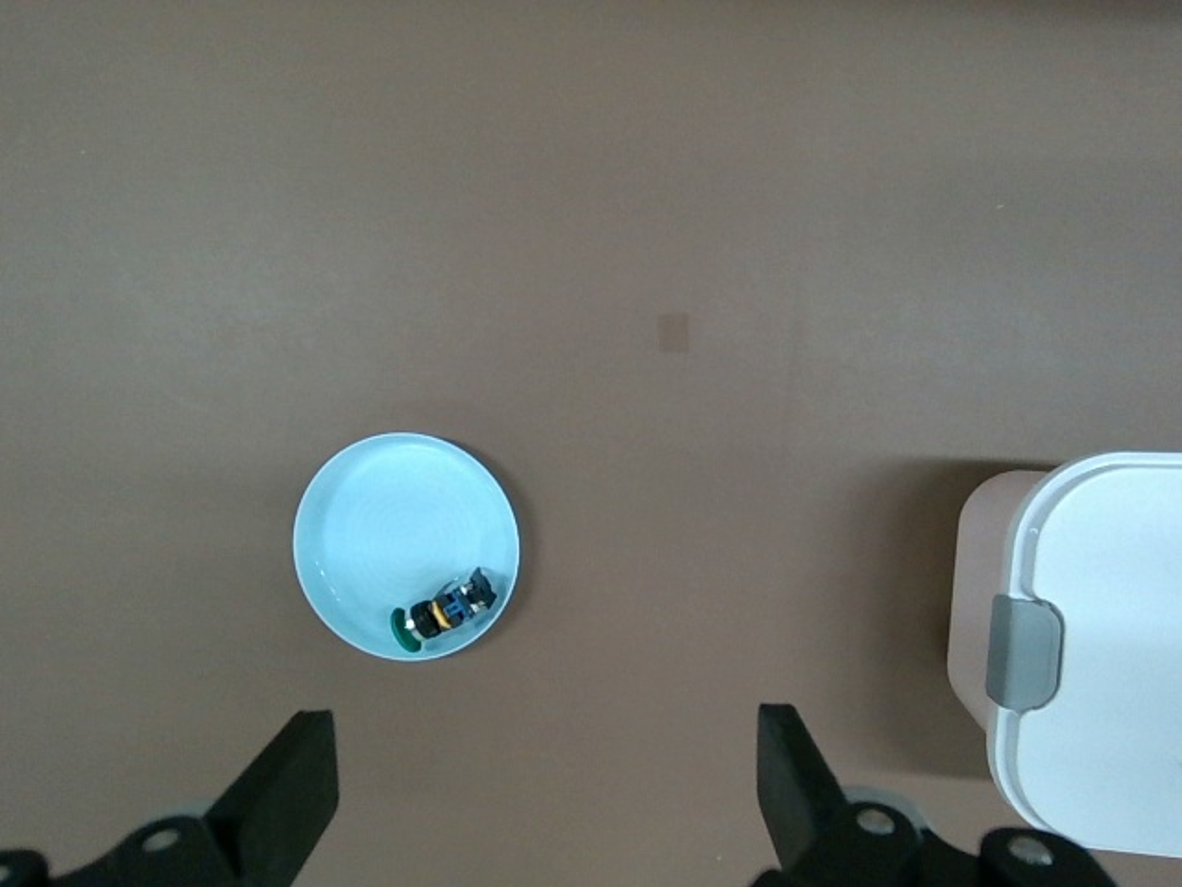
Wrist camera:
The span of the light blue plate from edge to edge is 18 centimeters.
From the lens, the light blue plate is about 59 centimeters away.
